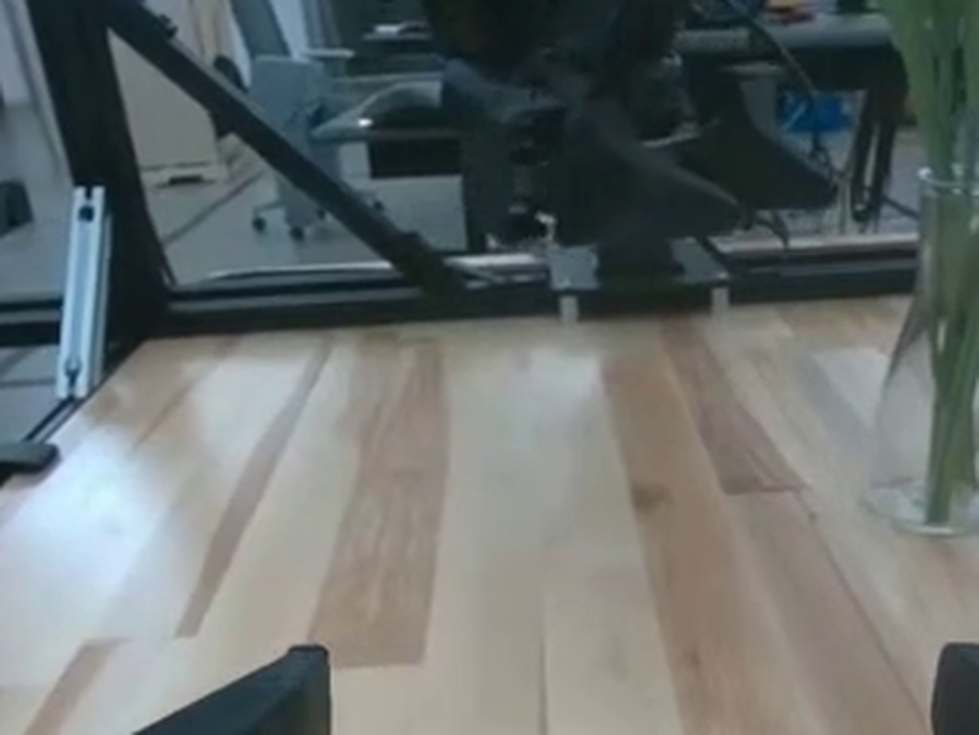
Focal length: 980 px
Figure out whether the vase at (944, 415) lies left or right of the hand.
For the vase at (944, 415), it's right.
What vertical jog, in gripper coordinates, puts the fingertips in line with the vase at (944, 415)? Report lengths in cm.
The gripper should go 4.6 centimeters down.
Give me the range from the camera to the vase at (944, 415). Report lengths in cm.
Depth: 39.9 centimeters.
